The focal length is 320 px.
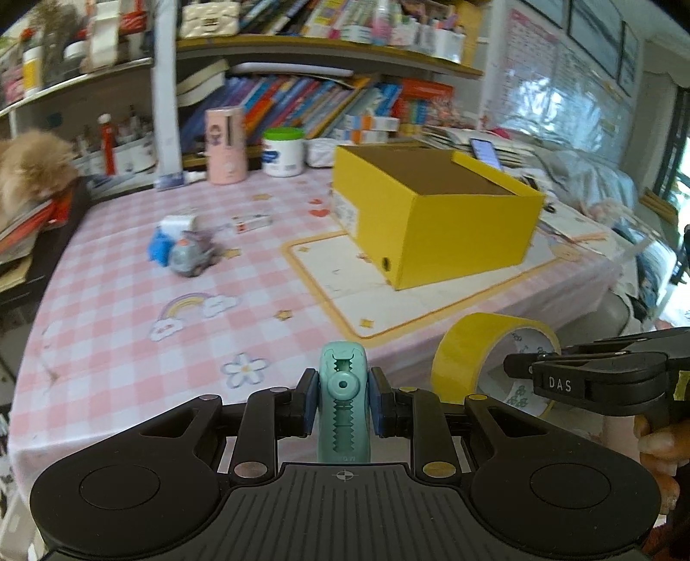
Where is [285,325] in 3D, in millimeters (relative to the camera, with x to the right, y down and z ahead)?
(-60, 26, 313)

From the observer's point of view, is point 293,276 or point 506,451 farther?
point 293,276

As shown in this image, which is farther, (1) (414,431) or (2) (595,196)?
(2) (595,196)

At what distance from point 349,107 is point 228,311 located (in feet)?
2.37

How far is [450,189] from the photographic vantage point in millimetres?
562

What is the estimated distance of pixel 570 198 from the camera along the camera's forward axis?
1.40m

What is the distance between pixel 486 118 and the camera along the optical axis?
89.6cm

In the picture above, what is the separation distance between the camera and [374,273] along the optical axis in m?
0.39

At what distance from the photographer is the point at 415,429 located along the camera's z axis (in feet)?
0.25

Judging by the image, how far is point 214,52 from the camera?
22.00 inches

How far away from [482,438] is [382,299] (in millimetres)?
286

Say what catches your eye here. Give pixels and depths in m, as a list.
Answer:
- pink cup [227, 145]: 0.559 m
- small white-red stick [252, 222]: 0.472 m
- small grey toy truck [190, 255]: 0.344 m
- teal correction-tape dispenser [343, 414]: 0.121 m
- pink checked tablecloth [130, 281]: 0.344 m
- white green-lidded jar [283, 151]: 0.617 m

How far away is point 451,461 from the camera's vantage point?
0.06m

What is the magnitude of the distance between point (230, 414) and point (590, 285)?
71.5 centimetres

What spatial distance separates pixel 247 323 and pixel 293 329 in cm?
4.6

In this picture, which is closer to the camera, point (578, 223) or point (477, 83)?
point (578, 223)

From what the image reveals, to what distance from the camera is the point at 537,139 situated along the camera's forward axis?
4.802 ft

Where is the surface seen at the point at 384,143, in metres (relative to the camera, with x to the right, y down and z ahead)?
(0.106, -0.440, 0.845)
